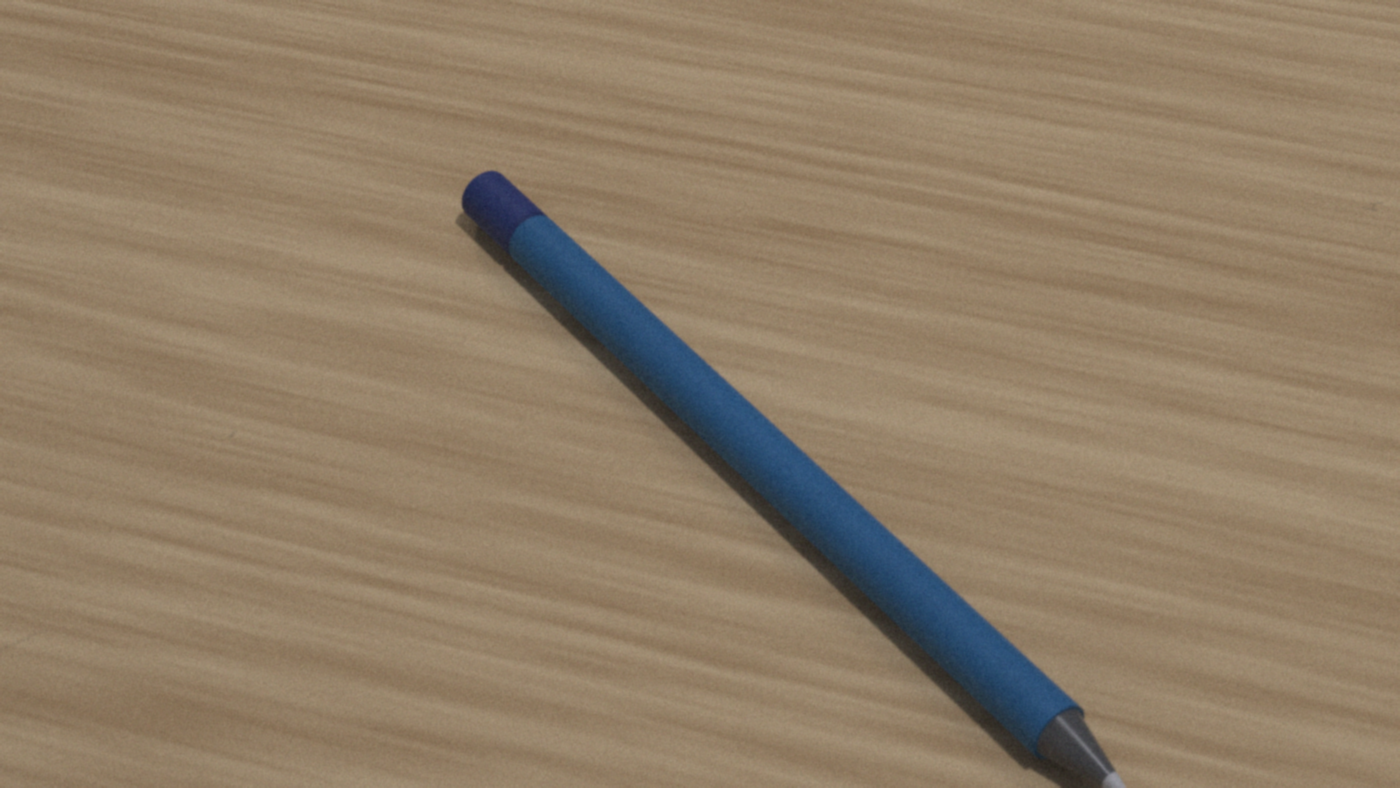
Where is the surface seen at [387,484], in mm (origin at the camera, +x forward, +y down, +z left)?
(346, 12, 41)

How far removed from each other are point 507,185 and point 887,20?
0.250ft

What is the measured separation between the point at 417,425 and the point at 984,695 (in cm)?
8.9

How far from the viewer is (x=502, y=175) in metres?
0.382

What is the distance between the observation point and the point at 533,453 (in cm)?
34.9

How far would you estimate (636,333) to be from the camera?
1.165 feet

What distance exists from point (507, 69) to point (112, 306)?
0.076 meters

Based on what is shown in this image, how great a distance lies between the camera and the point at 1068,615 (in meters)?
0.326

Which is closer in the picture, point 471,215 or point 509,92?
point 471,215

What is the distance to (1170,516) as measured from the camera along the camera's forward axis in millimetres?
338

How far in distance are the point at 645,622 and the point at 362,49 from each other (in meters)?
0.131

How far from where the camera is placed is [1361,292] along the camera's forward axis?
0.368 meters

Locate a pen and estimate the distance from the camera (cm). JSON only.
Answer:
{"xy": [794, 485], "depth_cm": 33.3}

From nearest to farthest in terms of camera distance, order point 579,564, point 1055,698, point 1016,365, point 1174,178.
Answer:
point 1055,698
point 579,564
point 1016,365
point 1174,178

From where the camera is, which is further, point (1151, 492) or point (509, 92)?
point (509, 92)

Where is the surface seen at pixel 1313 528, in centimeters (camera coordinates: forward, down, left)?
(33.5, 1.7, -7.8)

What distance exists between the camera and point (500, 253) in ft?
1.246

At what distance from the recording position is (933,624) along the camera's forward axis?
1.037ft
